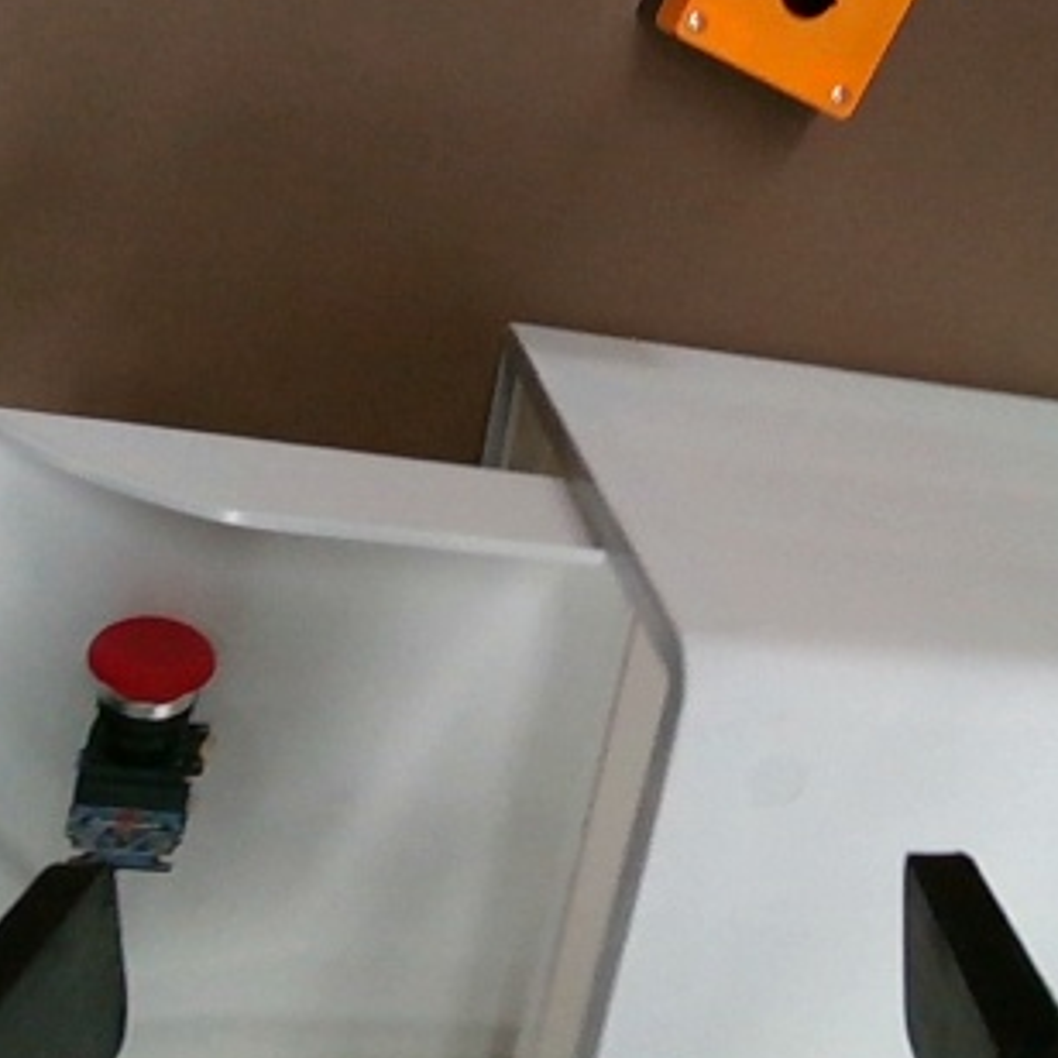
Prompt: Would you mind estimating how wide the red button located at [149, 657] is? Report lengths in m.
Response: 0.037

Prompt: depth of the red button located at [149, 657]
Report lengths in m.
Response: 0.411

